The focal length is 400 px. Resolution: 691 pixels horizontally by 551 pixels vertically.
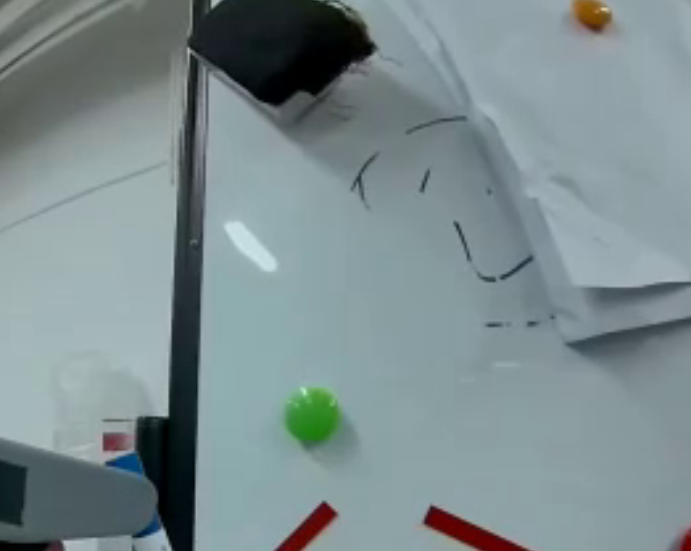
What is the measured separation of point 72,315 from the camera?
4.416ft

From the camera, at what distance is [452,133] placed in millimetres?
258

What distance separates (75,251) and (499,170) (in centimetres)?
171.0

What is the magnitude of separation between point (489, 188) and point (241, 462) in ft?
0.689

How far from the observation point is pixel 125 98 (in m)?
1.716

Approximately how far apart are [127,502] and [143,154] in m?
1.737

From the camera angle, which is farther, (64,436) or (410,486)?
(64,436)

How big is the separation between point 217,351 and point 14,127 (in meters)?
2.658

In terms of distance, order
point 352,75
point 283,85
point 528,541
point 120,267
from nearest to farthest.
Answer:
point 528,541, point 283,85, point 352,75, point 120,267

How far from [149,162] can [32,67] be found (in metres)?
1.562

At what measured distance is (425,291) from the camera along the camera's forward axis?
225 millimetres

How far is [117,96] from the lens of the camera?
5.688 feet

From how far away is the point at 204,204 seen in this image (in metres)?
0.267

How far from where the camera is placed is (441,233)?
236 mm

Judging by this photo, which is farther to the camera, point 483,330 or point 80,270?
point 80,270

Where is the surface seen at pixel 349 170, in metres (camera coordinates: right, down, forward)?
(0.004, -0.065, 0.259)

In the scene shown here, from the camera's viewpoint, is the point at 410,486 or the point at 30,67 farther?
the point at 30,67

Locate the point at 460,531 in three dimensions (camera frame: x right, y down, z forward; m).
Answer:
(0.065, 0.121, 0.178)

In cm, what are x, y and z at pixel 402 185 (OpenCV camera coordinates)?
(3.4, -5.2, 25.0)

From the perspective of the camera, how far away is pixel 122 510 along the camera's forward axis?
0.111 m

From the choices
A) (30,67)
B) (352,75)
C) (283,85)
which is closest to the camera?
(283,85)

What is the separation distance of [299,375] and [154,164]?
1.584m

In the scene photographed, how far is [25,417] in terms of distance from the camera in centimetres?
121.4
